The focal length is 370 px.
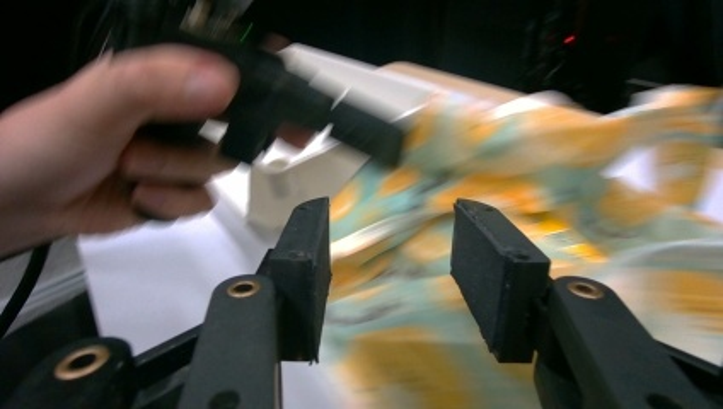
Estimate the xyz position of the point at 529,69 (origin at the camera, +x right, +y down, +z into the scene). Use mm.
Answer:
(803, -647, 1744)

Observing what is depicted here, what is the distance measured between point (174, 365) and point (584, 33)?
214.3 centimetres

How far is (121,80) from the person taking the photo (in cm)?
14.3

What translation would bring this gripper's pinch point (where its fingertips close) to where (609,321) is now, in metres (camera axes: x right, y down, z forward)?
(0.032, 0.011, -0.052)

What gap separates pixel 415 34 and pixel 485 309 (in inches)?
64.02

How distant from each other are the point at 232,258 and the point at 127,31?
7.59 inches

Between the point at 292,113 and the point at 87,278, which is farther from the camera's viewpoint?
the point at 87,278

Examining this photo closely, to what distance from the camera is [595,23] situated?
161.8 centimetres

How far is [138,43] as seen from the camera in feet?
0.512

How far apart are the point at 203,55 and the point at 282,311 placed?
0.395 ft

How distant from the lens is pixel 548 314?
2.78 inches

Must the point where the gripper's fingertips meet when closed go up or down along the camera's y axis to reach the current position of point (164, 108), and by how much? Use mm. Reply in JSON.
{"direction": "up", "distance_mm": 47}

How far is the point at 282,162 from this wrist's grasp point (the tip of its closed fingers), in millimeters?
170

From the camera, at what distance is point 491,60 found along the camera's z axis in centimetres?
155.4

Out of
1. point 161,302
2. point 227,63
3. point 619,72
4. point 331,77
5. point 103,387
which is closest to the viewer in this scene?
point 103,387

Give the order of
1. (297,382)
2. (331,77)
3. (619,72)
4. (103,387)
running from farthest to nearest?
(619,72), (331,77), (297,382), (103,387)

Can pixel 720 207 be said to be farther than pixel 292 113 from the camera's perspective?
Yes

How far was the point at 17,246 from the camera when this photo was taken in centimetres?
18.2

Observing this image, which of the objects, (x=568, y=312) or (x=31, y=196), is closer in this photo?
(x=568, y=312)

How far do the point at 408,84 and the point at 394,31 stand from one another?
1.293 meters

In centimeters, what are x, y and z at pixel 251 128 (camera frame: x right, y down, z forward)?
(-4.7, -3.3, 15.9)

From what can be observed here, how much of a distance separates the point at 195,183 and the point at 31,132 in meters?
0.069

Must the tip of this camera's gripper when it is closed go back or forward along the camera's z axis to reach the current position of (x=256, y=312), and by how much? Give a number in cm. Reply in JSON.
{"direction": "back", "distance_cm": 5.0}

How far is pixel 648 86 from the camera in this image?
1.764 m

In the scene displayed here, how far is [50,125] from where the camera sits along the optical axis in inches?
5.99

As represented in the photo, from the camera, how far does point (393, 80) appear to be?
0.393 m

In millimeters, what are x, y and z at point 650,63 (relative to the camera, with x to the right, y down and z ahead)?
(1374, -670, 1735)
